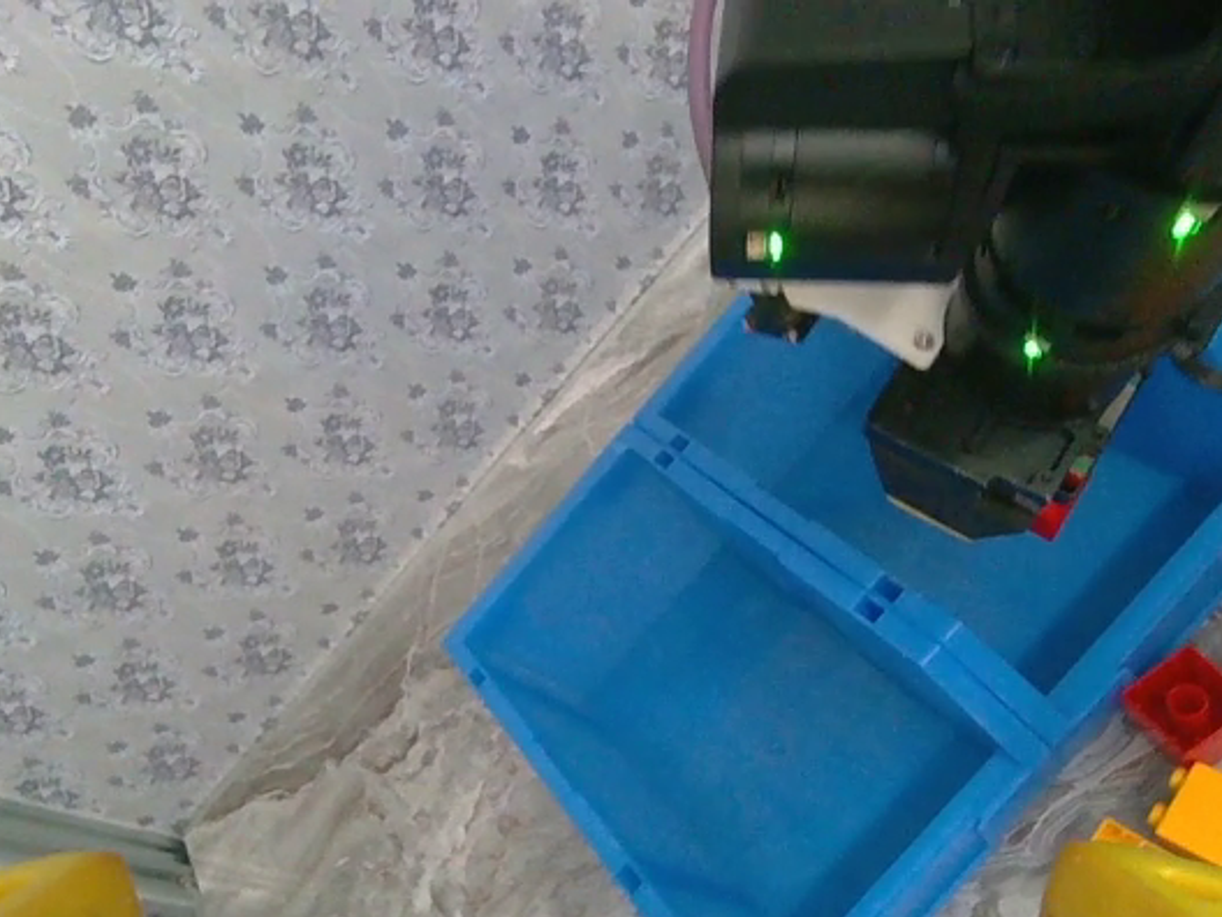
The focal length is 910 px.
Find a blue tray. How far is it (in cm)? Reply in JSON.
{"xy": [794, 700], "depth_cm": 47.0}
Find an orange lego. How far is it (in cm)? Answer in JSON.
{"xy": [1220, 820], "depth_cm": 32.6}
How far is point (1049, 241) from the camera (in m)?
0.209
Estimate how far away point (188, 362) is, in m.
0.563
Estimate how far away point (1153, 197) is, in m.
0.181
